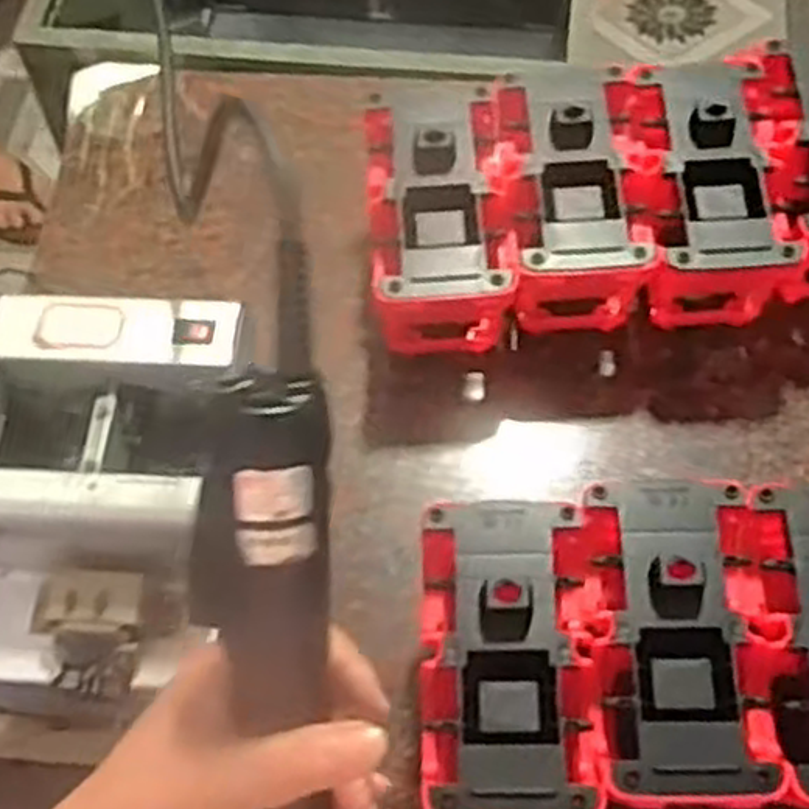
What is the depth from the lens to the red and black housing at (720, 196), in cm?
66.0
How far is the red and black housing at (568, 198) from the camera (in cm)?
66.7
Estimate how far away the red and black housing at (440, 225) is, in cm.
66.1
